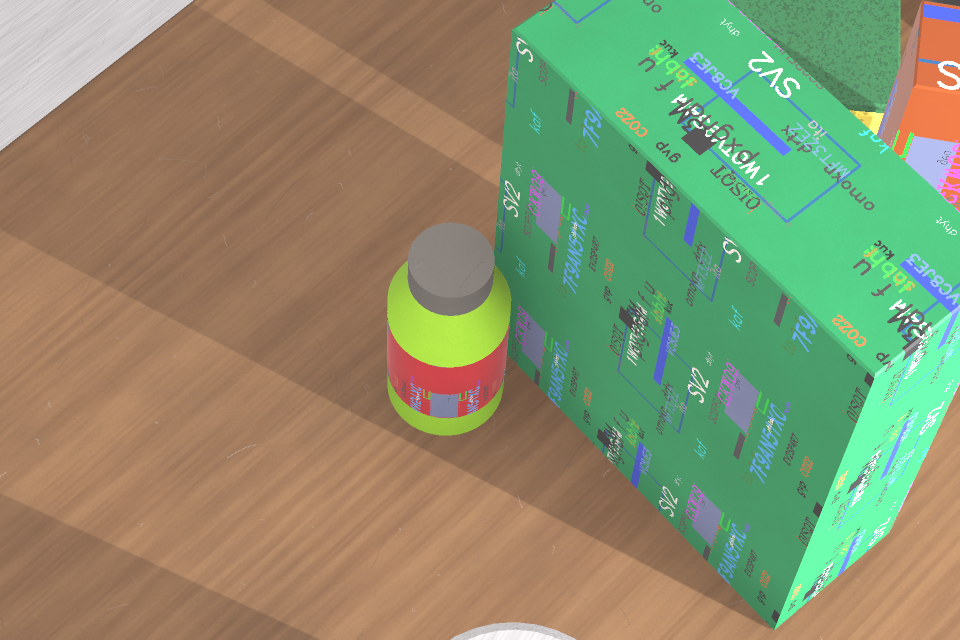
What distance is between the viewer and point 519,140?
30.50 inches

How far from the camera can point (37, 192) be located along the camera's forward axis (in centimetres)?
92.9

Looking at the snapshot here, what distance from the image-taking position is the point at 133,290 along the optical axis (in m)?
0.91

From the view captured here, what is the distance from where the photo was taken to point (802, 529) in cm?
77.8

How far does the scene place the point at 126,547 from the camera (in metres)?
0.86

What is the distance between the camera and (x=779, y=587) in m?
0.82

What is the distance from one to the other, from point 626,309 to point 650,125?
0.09 m

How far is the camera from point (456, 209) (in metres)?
0.93

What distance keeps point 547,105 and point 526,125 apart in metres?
0.02

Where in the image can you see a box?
[725,284]

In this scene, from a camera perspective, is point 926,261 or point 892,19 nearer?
point 926,261

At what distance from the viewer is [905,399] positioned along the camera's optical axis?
0.72 meters

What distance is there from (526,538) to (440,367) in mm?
77

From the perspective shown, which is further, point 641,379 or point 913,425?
point 641,379

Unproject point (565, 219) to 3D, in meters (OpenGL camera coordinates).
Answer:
(0.028, 0.033, -0.783)

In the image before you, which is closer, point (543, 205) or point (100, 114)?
point (543, 205)

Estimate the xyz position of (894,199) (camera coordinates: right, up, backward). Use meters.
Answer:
(0.124, 0.036, -0.704)

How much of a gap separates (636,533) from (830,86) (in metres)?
0.20
